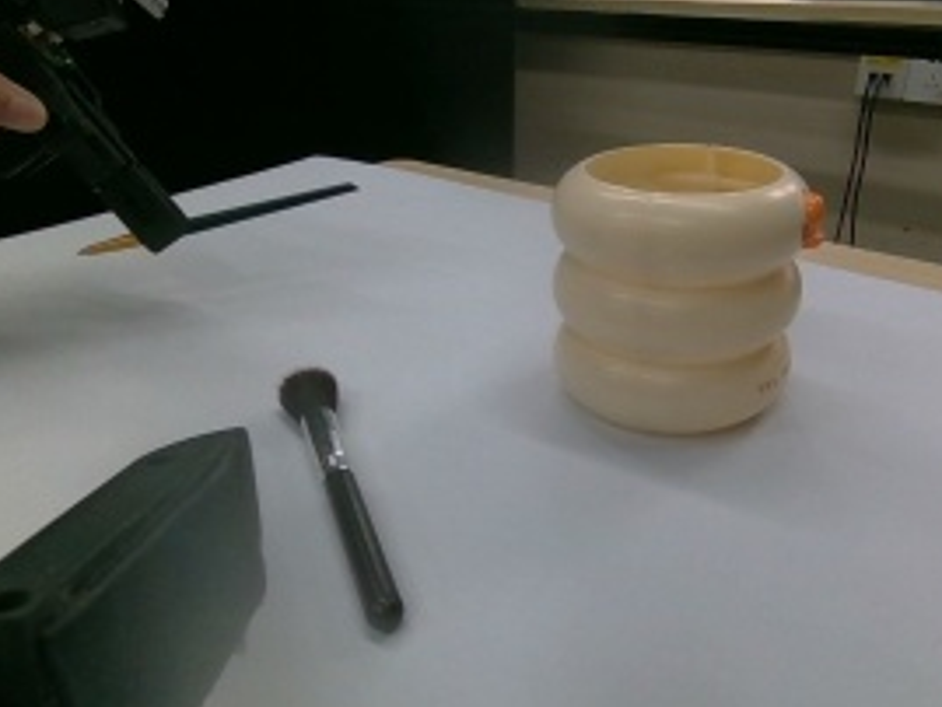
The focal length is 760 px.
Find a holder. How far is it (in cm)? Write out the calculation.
Pixel: (677, 285)
Edge pixels: (555, 288), (800, 288)
Size in pixels = 800 - 555 = 245 px
True size ≈ 9.6 cm
Depth = focal length × true size / size in pixels = 760 × 9.6 / 245 = 29.8 cm
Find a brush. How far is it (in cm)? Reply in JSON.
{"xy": [344, 495], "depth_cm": 26.6}
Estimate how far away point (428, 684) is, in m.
0.210
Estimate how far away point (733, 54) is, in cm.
149.6
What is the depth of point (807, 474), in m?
0.290
